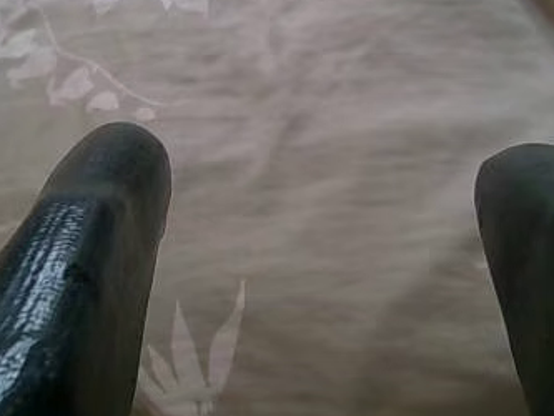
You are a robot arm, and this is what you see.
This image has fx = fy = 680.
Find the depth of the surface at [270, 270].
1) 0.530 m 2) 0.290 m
2
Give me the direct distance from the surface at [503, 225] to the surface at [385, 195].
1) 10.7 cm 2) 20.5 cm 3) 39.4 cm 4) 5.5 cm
2
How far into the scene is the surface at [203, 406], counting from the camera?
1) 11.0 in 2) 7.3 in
1
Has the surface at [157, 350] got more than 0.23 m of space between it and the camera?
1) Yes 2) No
1
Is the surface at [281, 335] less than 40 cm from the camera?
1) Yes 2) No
1
